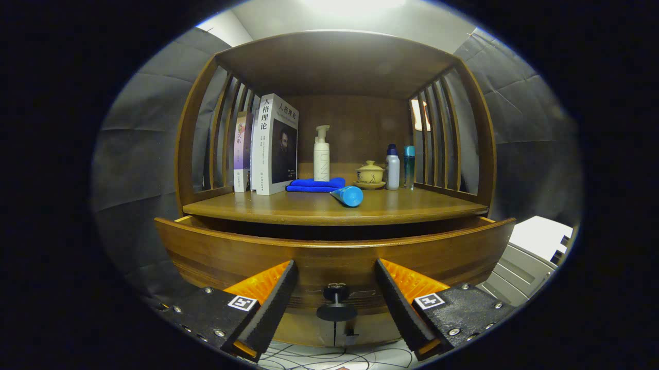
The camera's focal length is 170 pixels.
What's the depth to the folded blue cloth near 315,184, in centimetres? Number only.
39.7
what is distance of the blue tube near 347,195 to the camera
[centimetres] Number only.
24.8
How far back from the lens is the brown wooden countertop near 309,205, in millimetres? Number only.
259
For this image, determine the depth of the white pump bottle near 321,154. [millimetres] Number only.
428
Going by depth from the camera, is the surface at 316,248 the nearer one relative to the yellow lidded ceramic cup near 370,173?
Yes.
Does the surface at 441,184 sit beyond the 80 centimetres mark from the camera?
No.
